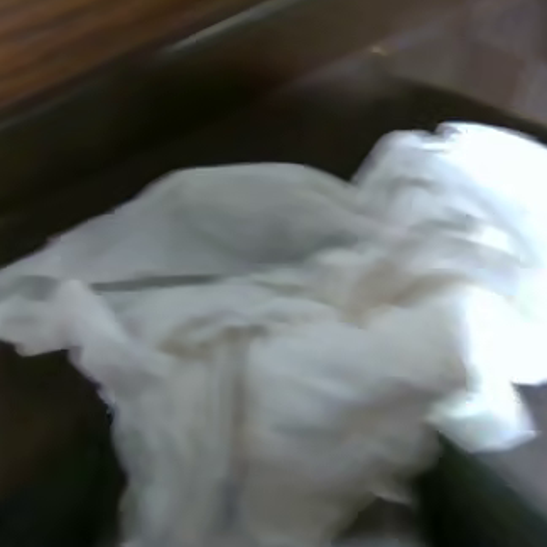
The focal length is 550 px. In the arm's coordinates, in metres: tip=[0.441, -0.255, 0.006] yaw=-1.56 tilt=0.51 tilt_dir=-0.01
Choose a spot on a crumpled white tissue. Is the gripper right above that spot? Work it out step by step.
Crumpled white tissue: pixel (319, 316)
Going straight down, the gripper lands at: (248, 442)
Error right in the picture ~ 0.010 m
Error up in the picture ~ 0.023 m
Picture right, in the arm's axes = (cos(yaw), sin(yaw)) = (cos(-1.56), sin(-1.56)) = (0.011, -1.000)
Picture up, in the arm's axes = (-sin(yaw), cos(yaw)) = (1.000, 0.011)
Move = error right * picture right + error up * picture up = 0.010 * (0.011, -1.000) + 0.023 * (1.000, 0.011) = (0.023, -0.010) m
New position = tip + move = (0.441, -0.255) + (0.023, -0.010) = (0.464, -0.265) m
Distance to move = sqrt(0.023**2 + (-0.010)**2) = 0.025 m
Lined up (within 0.02 m)? 0.025 >= 0.02, so no
